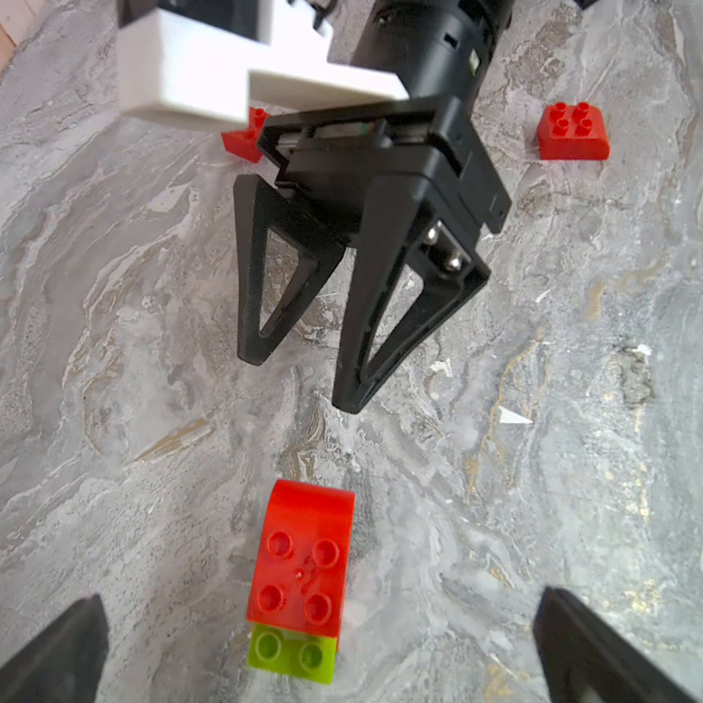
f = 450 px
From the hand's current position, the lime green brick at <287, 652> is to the left.
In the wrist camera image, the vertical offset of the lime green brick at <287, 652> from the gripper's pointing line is 70 millimeters down.
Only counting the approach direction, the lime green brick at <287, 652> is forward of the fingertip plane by 35 millimeters.
